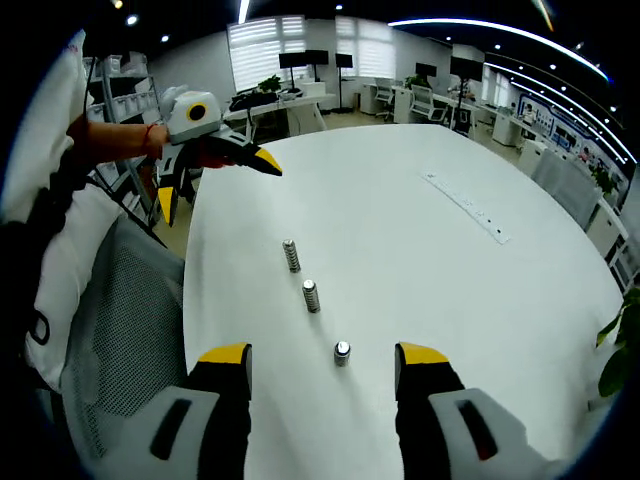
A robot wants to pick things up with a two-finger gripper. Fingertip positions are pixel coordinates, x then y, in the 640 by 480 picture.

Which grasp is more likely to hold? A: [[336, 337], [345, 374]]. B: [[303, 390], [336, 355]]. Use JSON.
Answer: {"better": "A", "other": "finger_hits_object"}

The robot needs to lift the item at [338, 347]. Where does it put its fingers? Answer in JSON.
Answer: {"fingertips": [[340, 370], [342, 340]]}

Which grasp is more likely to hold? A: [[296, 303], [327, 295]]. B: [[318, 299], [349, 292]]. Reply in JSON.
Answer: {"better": "A", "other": "finger_hits_object"}

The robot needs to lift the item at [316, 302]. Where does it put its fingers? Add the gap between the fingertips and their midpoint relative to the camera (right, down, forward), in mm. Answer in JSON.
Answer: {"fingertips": [[294, 297], [329, 299]], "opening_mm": 43, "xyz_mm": [-15, 61, 247]}

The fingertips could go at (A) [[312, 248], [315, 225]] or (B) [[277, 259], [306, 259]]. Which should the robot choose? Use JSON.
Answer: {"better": "B", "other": "misses"}

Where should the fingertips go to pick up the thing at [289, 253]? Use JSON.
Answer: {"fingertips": [[274, 253], [310, 262]]}

